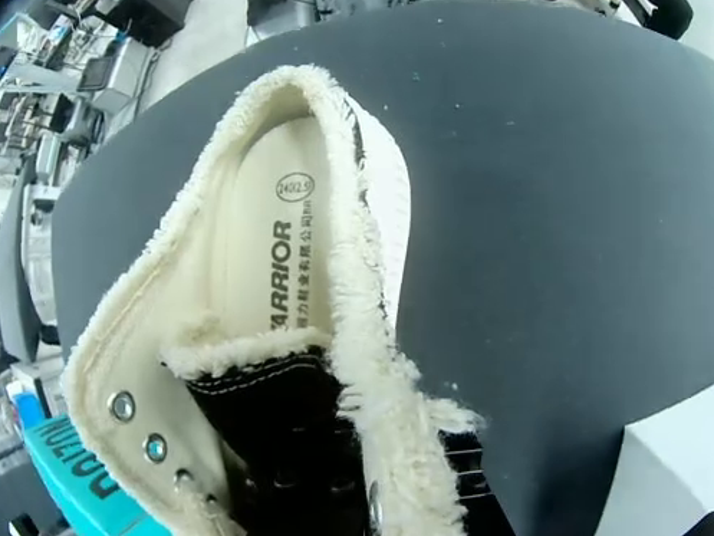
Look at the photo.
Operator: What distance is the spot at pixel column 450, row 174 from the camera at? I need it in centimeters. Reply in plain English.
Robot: Somewhere near 18.2 cm.
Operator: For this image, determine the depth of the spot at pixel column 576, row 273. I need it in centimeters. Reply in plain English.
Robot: 16.2 cm.
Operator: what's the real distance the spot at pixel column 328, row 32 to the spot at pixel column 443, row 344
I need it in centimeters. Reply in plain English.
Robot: It's about 26.6 cm.
